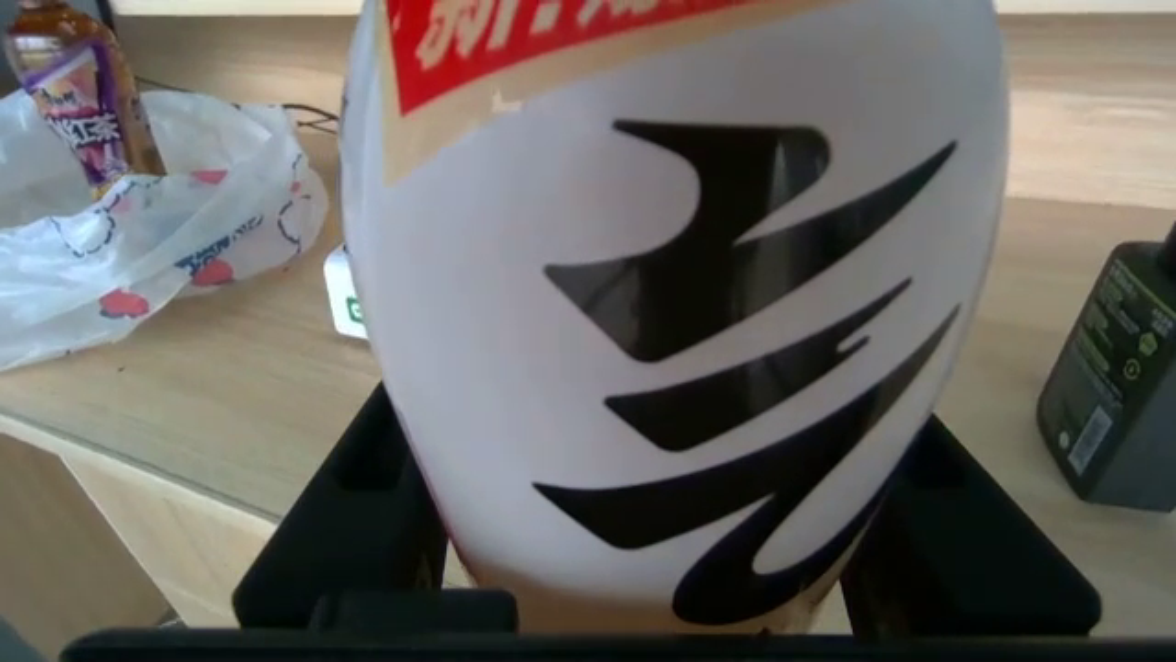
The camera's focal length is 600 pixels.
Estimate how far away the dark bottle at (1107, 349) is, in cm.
26.6
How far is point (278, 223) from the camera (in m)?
0.464
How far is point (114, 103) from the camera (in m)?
0.438
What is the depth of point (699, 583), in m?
0.071
